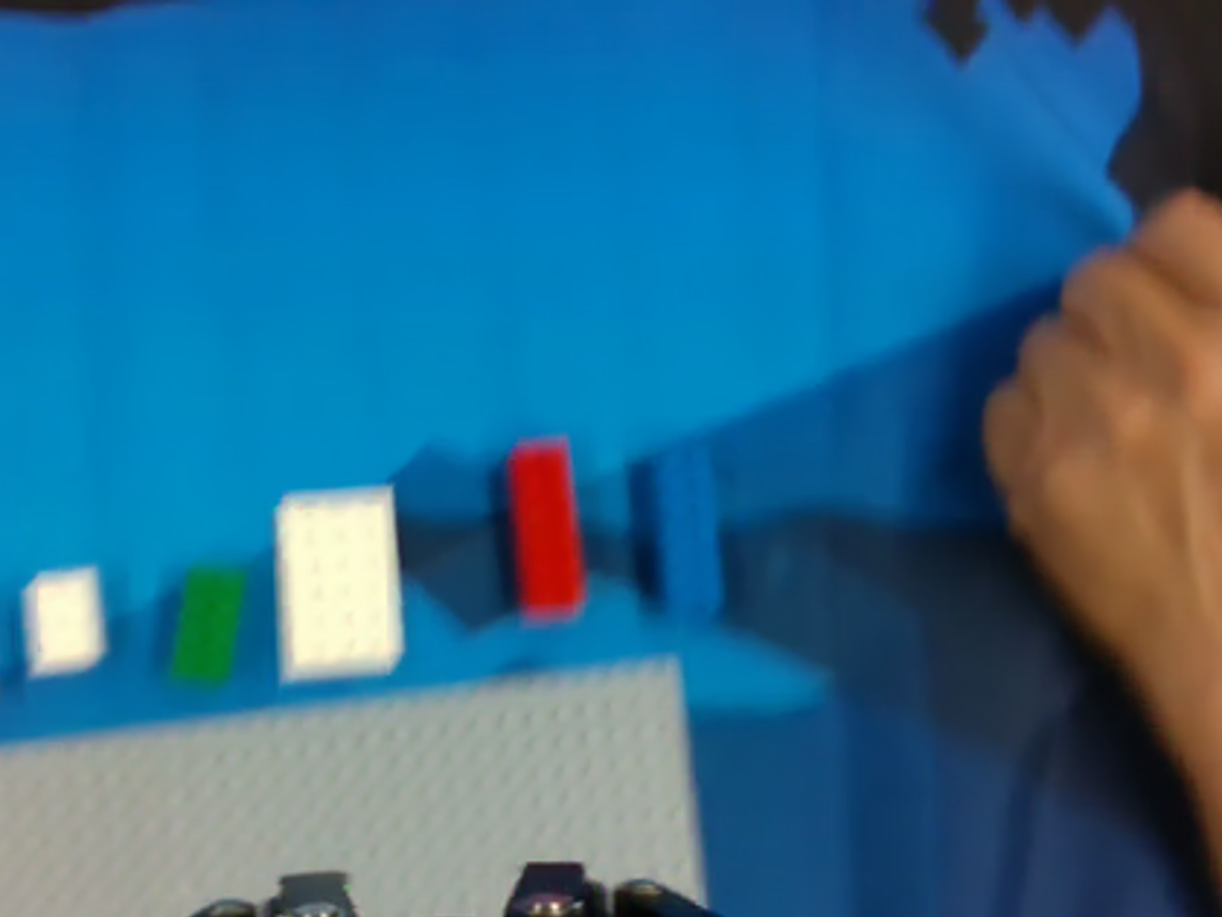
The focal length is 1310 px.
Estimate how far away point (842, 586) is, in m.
0.40
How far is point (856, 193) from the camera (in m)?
0.40
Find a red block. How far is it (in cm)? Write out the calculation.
Position in the image: (545, 528)
Opposite edges: (537, 440), (556, 619)
Size in pixels = sqrt((556 - 537)^2 + (619 - 440)^2) = 180 px
Physical size: about 5.2 cm
Distance from the camera = focal length * physical size / size in pixels = 1310 * 5.2 / 180 = 37.8 cm
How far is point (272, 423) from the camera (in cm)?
38.1
